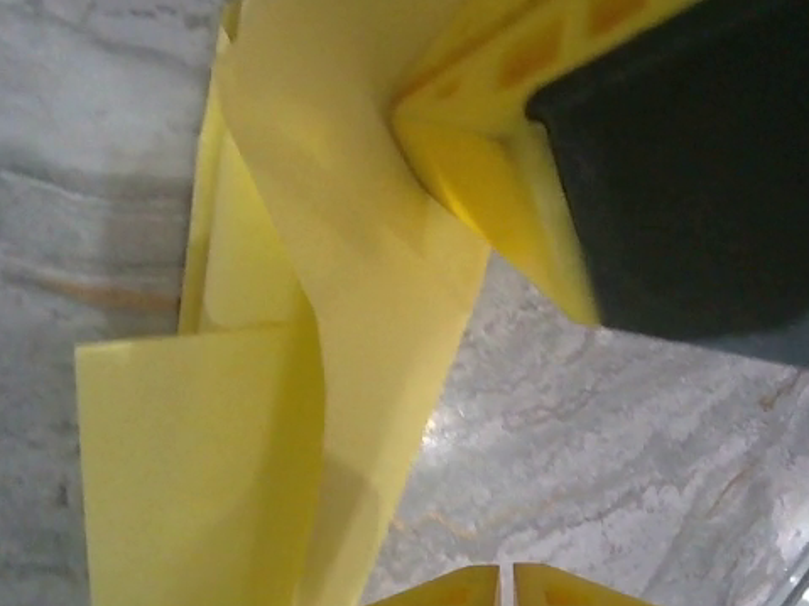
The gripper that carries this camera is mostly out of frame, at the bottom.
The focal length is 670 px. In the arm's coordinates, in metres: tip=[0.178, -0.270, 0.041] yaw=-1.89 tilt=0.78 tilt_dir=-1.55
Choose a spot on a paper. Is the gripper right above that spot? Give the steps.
Paper: at (201, 485)
Going straight down, the gripper lands at: (393, 532)
Gap right in the image ≈ -0.032 m
Gap up in the image ≈ 0.019 m
Image right, in the arm's axes = (cos(yaw), sin(yaw)) = (cos(-1.89), sin(-1.89)) = (-0.314, -0.949)
Image up, in the arm's axes = (-sin(yaw), cos(yaw)) = (0.949, -0.314)
Move = gap right × image right + gap up × image up = -0.032 × (-0.314, -0.949) + 0.019 × (0.949, -0.314) = (0.028, 0.024) m
Target = tip + move = (0.178, -0.270) + (0.028, 0.024) = (0.206, -0.246) m
Length of the move = √(0.028² + 0.024²) = 0.037 m
Lined up (within 0.02 m)? 0.037 ≥ 0.02, so no
